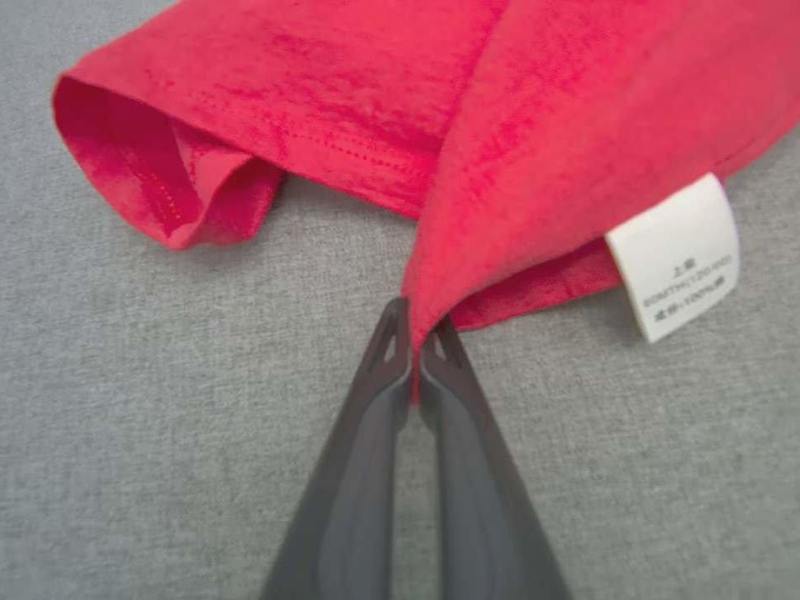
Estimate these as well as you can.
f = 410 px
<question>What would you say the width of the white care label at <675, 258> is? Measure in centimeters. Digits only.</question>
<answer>2.9</answer>
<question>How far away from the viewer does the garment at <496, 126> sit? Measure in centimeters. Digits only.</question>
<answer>9.5</answer>
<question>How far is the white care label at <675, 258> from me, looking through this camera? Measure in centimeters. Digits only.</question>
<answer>9.0</answer>
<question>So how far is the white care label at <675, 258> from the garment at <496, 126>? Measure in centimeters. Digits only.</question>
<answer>5.0</answer>
